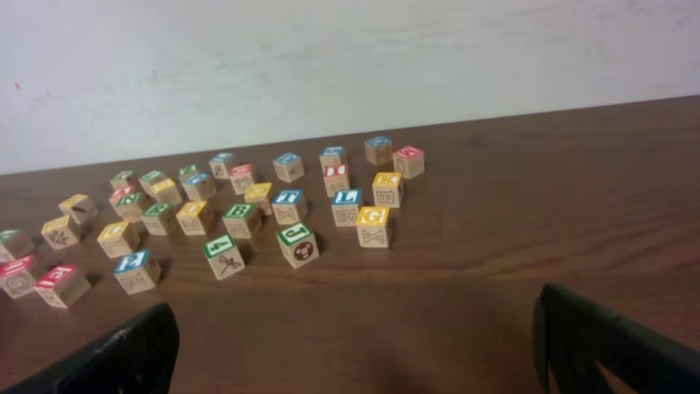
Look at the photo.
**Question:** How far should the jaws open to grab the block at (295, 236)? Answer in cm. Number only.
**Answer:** 3.5

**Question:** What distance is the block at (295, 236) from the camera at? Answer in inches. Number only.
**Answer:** 13.7

